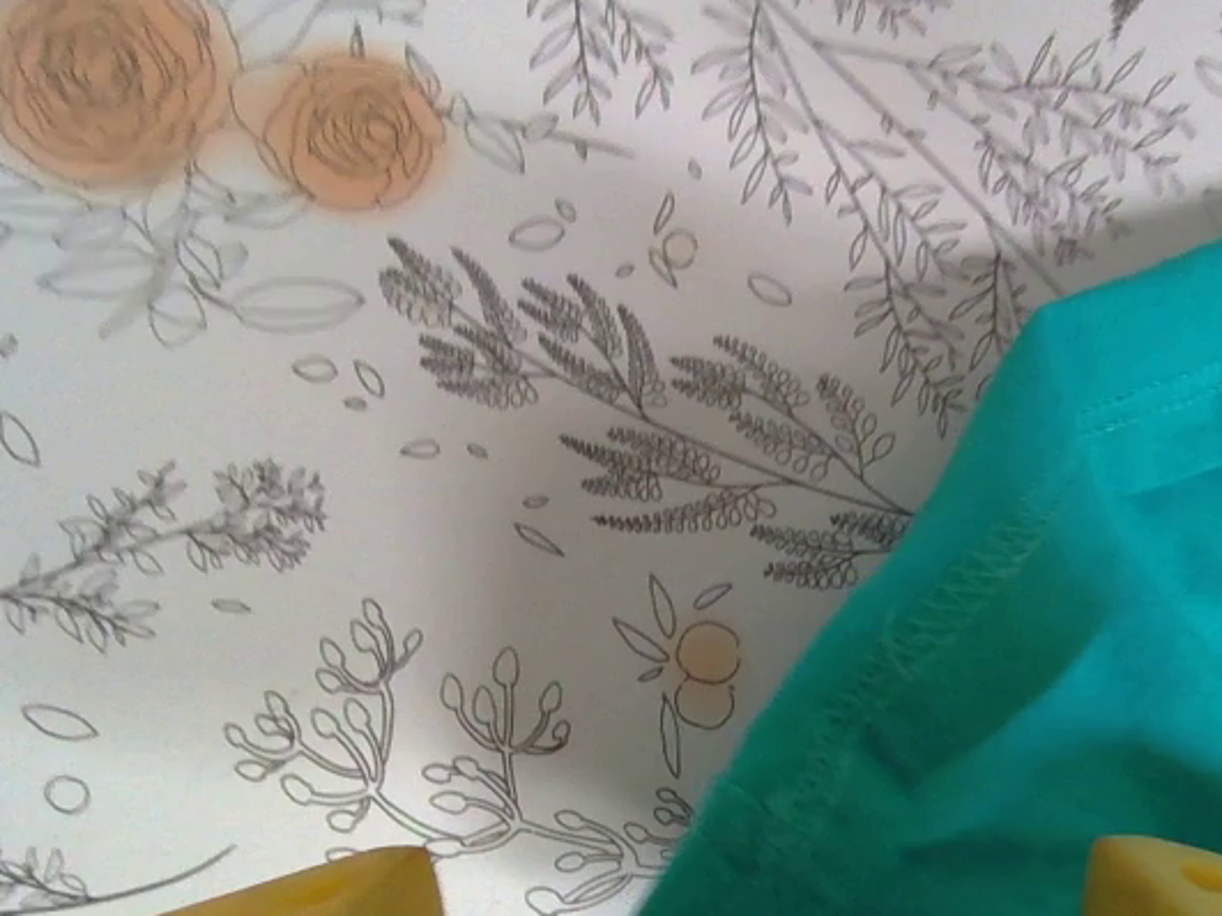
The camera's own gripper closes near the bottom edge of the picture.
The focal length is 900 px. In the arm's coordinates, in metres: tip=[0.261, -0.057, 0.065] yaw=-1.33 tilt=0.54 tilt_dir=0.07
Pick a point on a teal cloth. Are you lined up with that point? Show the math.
Teal cloth: pixel (1167, 611)
Where the gripper would land: (726, 789)
Error right in the image ≈ 0.072 m
Error up in the image ≈ 0.029 m
Image right, in the arm's axes = (cos(yaw), sin(yaw)) = (cos(-1.33), sin(-1.33)) = (0.238, -0.971)
Image up, in the arm's axes = (-sin(yaw), cos(yaw)) = (0.971, 0.238)
Move = error right × image right + error up × image up = 0.072 × (0.238, -0.971) + 0.029 × (0.971, 0.238) = (0.045, -0.063) m
New position = tip + move = (0.261, -0.057) + (0.045, -0.063) = (0.306, -0.120) m
Length of the move = √(0.045² + (-0.063)²) = 0.077 m
Lined up (within 0.02 m)? 0.077 ≥ 0.02, so no
